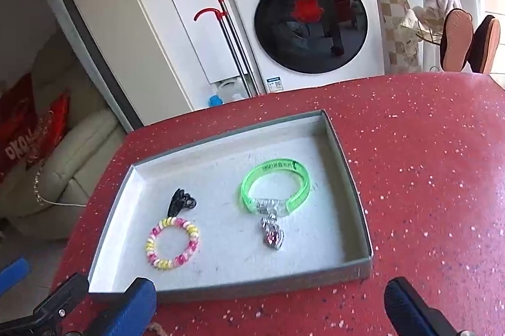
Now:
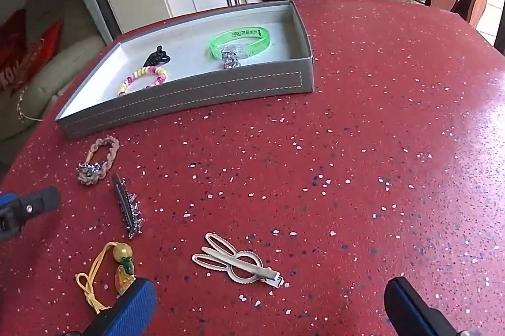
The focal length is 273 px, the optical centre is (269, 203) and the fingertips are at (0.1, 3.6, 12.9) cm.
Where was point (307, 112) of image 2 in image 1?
[366, 310]
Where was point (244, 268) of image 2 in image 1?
out of view
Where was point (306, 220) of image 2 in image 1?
out of view
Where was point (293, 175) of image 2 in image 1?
out of view
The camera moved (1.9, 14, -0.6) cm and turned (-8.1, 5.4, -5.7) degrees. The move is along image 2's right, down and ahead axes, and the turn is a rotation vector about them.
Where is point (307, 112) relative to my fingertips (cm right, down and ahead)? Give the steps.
In image 1: (366, 310)
Lens distortion: too large to triangulate
Depth by eye ≈ 21.9 cm
Right of the camera ≈ 3.2 cm
Down from the camera ≈ -7.7 cm
From the fingertips = (right, down, depth) - fingertips = (3.2, -7.7, 21.9) - (0.1, 3.6, 12.9) = (3.1, -11.3, 9.0) cm
Between the fingers? no
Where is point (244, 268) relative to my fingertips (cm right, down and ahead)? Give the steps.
In image 1: out of view, so can't triangulate
Depth by eye ≈ 15.1 cm
Right of the camera = (x - centre x) × depth / focal length = (244 - 269) × 15.1 / 273 = -1.4 cm
Down from the camera = (y - centre y) × depth / focal length = (268 - 203) × 15.1 / 273 = 3.6 cm
From the fingertips = (right, down, depth) - fingertips = (-1.4, 3.6, 15.1) - (0.1, 3.6, 12.9) = (-1.5, 0.0, 2.2) cm
Between the fingers? no
